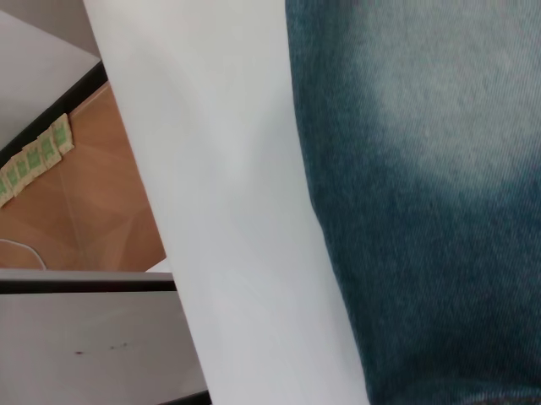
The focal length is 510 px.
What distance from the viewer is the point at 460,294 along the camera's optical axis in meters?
0.206

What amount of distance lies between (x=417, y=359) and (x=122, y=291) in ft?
1.467

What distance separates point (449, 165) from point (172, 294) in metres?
0.502

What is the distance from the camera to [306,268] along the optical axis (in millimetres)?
239

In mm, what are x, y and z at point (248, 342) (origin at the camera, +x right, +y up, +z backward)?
(-13, -68, -249)

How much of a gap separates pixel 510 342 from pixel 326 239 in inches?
3.32

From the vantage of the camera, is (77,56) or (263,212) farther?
(77,56)

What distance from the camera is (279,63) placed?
261mm

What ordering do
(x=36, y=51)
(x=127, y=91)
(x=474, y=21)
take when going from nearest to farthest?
(x=474, y=21), (x=127, y=91), (x=36, y=51)

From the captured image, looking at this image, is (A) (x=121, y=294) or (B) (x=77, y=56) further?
(B) (x=77, y=56)

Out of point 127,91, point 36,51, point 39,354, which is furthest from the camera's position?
point 36,51

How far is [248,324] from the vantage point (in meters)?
0.251

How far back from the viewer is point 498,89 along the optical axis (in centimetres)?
20.9

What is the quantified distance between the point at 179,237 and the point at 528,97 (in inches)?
7.08

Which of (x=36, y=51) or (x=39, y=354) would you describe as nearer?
(x=39, y=354)

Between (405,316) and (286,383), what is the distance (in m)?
0.065

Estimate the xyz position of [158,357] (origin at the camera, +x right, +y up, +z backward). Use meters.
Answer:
(-0.127, -0.167, -0.558)

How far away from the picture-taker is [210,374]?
0.845 ft

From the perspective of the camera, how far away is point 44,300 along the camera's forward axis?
0.495m

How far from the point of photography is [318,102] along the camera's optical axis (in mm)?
241

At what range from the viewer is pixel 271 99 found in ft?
0.854

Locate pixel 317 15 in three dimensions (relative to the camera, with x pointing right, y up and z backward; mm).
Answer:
(20, 91, -248)

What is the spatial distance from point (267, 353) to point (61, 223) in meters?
1.344
